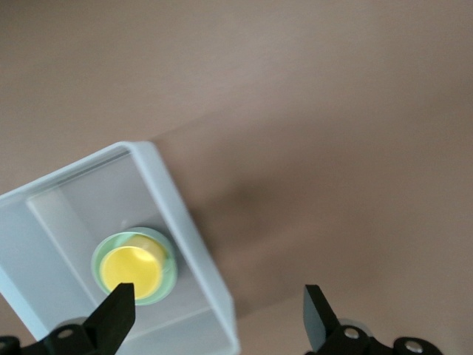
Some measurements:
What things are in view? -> A pale plastic bin, a yellow cup-like object, a light green round dish or cup, and two black gripper fingers on a tan surface.
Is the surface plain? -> Yes, it is.
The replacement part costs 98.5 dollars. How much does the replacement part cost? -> 98.5 dollars
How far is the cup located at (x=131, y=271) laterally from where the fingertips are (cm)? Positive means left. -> 13.1
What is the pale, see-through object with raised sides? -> It is a plastic bin or tray.
